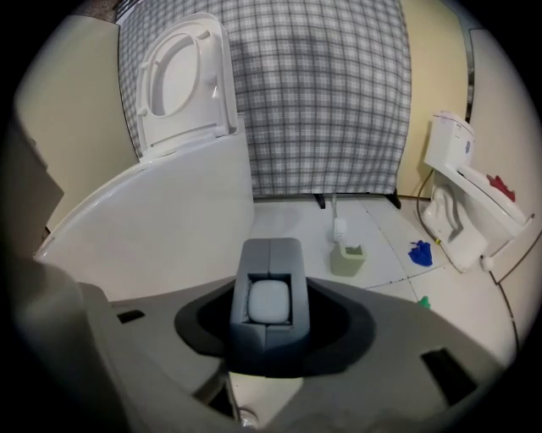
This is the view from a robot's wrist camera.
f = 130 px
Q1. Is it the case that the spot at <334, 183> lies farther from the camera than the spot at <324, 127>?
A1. yes

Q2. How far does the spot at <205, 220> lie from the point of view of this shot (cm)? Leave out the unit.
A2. 24.8

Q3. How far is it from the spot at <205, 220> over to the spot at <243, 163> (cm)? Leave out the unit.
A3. 29.2

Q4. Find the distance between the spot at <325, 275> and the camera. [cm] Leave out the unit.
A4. 42.1

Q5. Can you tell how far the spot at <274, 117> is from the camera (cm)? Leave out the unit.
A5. 50.9

